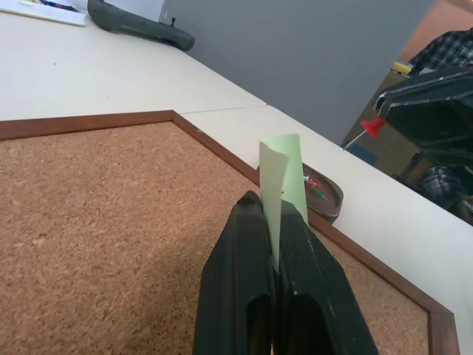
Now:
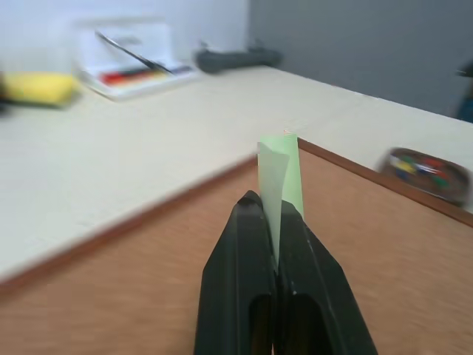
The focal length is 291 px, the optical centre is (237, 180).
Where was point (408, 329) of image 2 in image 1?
out of view
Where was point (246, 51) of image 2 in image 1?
[155, 22]
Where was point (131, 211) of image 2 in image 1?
out of view
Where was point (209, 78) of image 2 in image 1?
[98, 32]
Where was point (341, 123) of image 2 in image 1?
[233, 118]
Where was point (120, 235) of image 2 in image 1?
out of view
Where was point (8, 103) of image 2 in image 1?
out of view
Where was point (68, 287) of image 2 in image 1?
out of view
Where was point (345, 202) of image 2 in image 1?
[207, 193]
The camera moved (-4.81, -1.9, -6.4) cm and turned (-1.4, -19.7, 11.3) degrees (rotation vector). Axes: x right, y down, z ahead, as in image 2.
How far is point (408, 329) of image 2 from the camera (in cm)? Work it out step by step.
Match in image 1: out of view, so can't triangulate
Depth by eye ≈ 17.1 cm
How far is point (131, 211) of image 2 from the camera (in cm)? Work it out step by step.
Match in image 1: out of view, so can't triangulate
Depth by eye ≈ 25.2 cm
